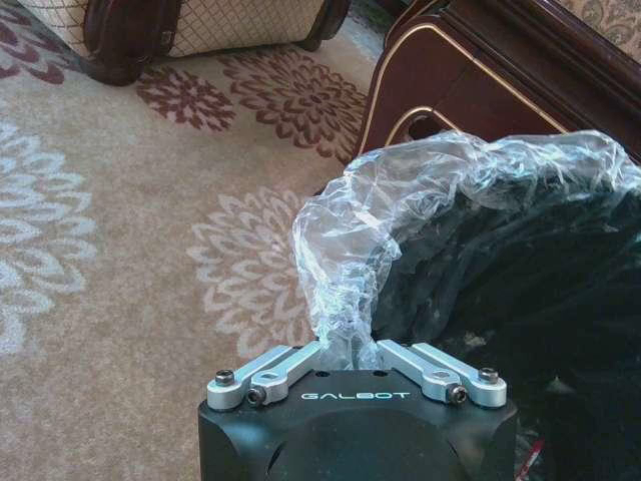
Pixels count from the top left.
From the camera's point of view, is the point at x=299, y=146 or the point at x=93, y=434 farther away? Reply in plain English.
It's the point at x=299, y=146.
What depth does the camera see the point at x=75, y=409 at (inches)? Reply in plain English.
Roughly 16.5 inches.
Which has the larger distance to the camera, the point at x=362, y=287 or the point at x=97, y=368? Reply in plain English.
The point at x=97, y=368 is further away.
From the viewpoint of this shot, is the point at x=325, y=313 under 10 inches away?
yep
